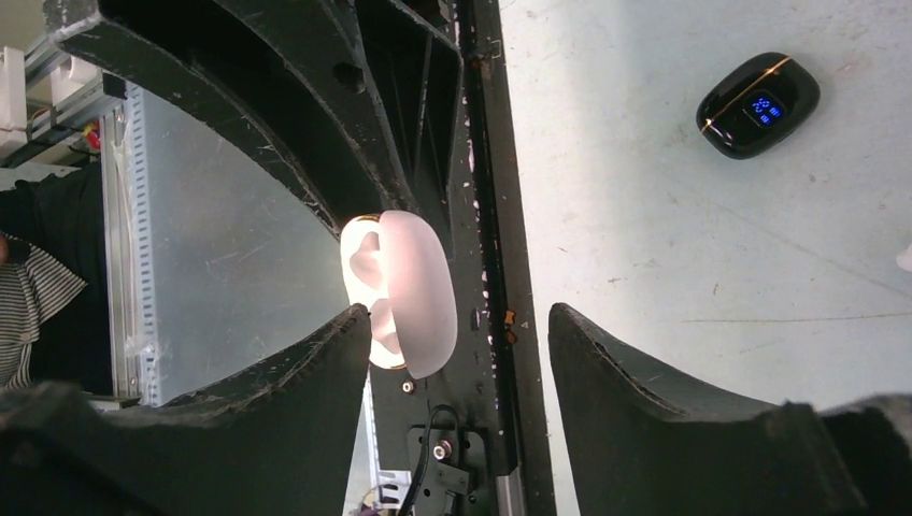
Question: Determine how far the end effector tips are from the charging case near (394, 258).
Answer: 3.0 centimeters

